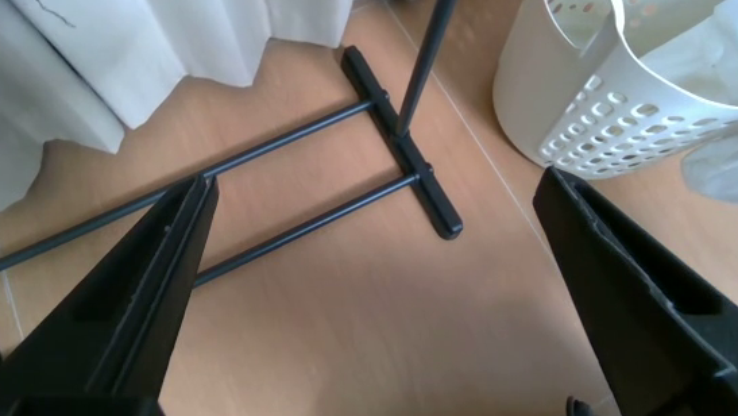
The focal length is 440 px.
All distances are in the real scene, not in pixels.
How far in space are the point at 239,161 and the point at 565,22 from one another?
0.669 metres

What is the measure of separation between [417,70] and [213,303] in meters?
0.479

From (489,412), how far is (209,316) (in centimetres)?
46.7

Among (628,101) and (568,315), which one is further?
(568,315)

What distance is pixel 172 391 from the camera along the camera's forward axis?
65.9cm

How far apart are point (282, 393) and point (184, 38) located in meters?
0.583

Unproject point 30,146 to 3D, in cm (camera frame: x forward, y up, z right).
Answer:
(69.2, 10.2, -56.3)

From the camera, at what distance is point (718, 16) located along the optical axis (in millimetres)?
593

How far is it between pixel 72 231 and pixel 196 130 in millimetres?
269

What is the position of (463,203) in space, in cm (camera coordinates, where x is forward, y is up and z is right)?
(79.9, 0.9, 16.8)

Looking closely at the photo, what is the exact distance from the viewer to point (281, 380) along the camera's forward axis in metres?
0.679

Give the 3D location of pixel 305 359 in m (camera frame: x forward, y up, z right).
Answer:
(0.692, -0.241, -0.101)

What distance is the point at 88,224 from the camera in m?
0.698

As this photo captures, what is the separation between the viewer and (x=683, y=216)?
835mm

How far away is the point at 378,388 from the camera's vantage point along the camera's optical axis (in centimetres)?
69.0

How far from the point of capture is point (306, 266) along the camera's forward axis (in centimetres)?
73.6

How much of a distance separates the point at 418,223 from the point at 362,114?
0.769 feet

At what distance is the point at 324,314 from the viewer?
716 millimetres

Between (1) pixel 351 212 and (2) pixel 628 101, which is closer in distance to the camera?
(2) pixel 628 101

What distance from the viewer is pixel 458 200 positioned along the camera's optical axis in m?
0.800
